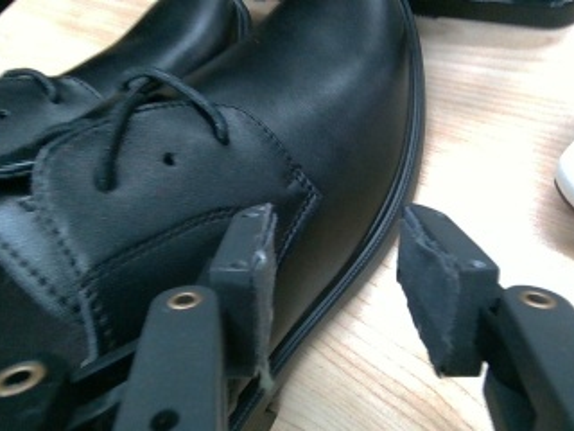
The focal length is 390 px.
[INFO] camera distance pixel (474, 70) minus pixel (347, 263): 3 centimetres
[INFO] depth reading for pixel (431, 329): 8 centimetres
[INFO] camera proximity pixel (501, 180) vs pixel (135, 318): Pixel (135, 318)
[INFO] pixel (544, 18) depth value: 18 centimetres
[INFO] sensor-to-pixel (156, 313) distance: 7 centimetres
